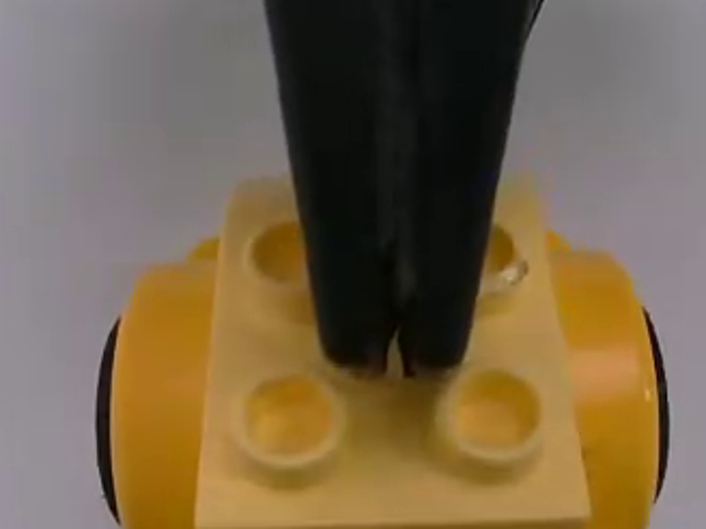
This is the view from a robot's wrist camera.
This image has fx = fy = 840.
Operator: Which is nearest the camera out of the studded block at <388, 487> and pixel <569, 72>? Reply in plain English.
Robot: Of the studded block at <388, 487> and pixel <569, 72>, the camera is closer to the studded block at <388, 487>.
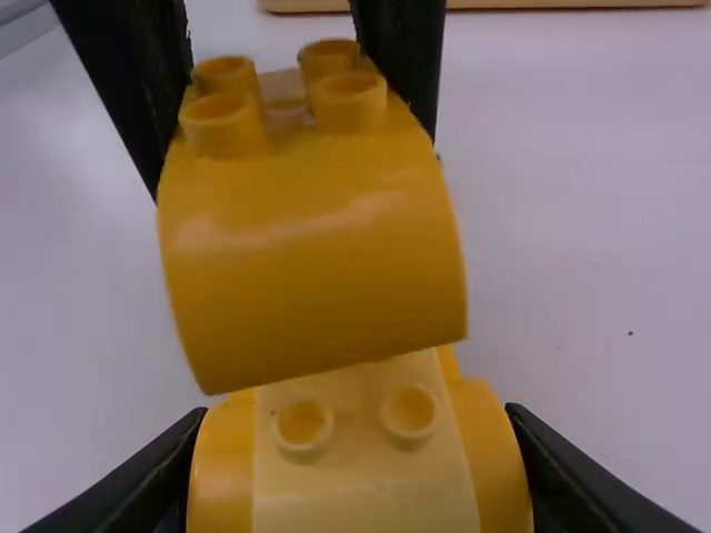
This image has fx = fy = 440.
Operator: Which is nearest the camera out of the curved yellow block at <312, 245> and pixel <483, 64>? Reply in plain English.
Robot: Of the curved yellow block at <312, 245> and pixel <483, 64>, the camera is closer to the curved yellow block at <312, 245>.
